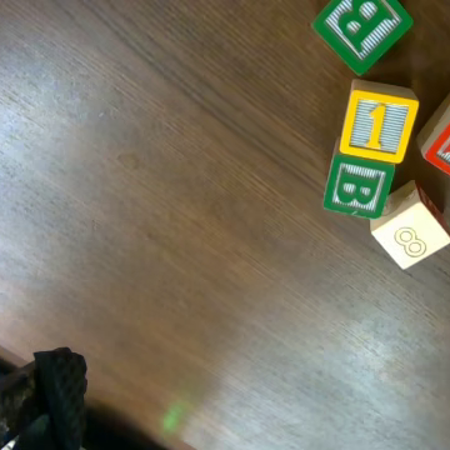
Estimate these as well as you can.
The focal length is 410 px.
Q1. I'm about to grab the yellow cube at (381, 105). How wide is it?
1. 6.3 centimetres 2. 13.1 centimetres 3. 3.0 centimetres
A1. 3

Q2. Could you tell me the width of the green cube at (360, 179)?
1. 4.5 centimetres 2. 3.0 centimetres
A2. 2

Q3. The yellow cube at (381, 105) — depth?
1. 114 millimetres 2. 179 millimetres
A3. 2

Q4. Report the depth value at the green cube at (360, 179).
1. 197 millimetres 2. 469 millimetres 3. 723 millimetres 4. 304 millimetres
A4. 1

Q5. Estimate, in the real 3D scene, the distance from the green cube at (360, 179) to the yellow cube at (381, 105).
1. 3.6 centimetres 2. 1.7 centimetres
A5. 1

